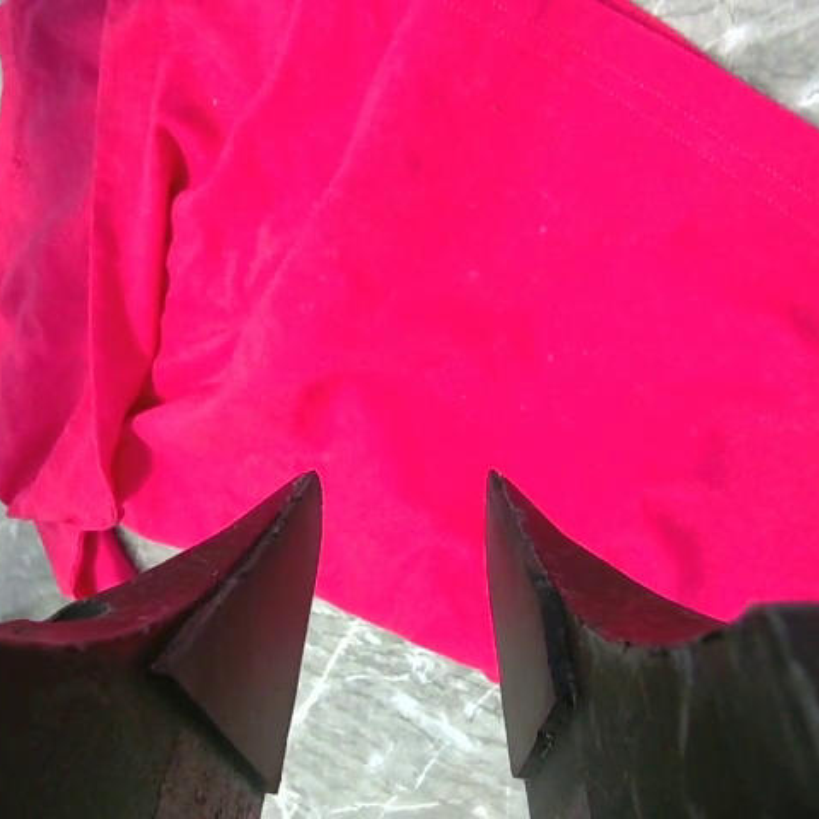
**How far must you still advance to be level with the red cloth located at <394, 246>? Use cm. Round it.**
12

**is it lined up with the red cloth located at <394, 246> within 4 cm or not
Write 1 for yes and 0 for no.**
1

